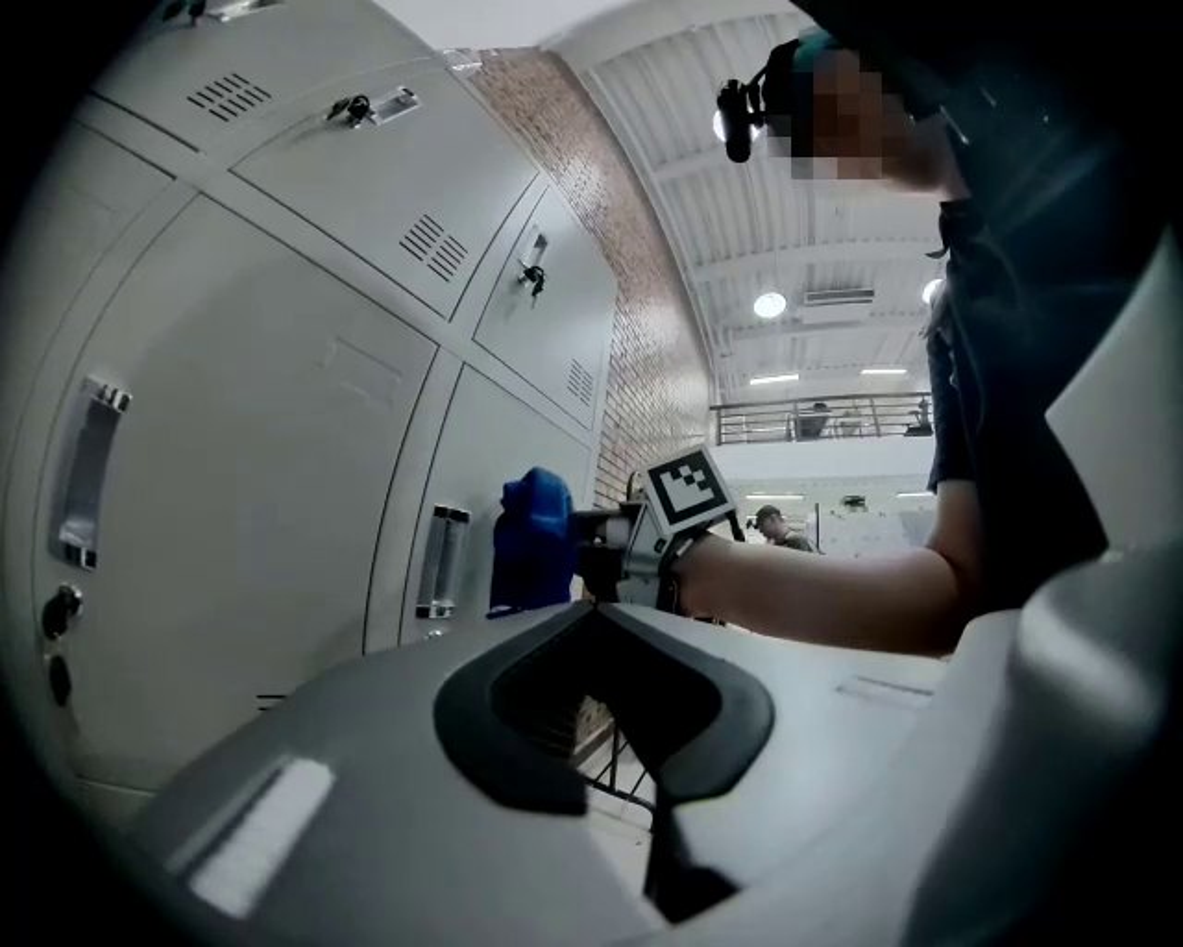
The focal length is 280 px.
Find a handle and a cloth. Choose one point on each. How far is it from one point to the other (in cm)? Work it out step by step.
Handle: at (442, 561), depth ≈ 23.4 cm
Cloth: at (536, 541), depth ≈ 23.6 cm
Gap across the image ≈ 9.4 cm
Depth gap = 23.6 - 23.4 = 0.2 cm
Straight-line distance = sqrt(gap across the image^2 + depth gap^2) = sqrt(9.4^2 + 0.2^2) = 9.4 cm
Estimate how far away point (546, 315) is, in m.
0.387
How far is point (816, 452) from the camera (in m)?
4.289
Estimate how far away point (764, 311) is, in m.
4.034
